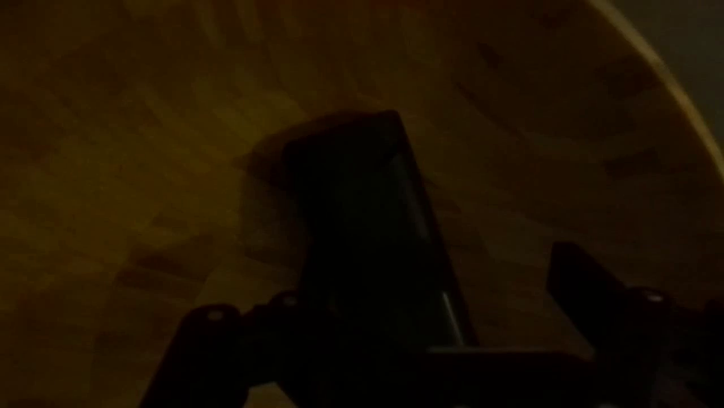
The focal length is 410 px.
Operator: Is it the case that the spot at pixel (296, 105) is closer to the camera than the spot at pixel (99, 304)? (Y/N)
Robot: N
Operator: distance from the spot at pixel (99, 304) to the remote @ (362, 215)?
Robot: ~10.5cm
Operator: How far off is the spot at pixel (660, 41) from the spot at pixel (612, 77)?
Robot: Roughly 15.2cm in a straight line.
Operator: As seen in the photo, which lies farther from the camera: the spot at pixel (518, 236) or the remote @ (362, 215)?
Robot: The spot at pixel (518, 236) lies farther out.
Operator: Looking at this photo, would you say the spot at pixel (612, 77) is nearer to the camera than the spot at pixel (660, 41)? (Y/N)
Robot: Y
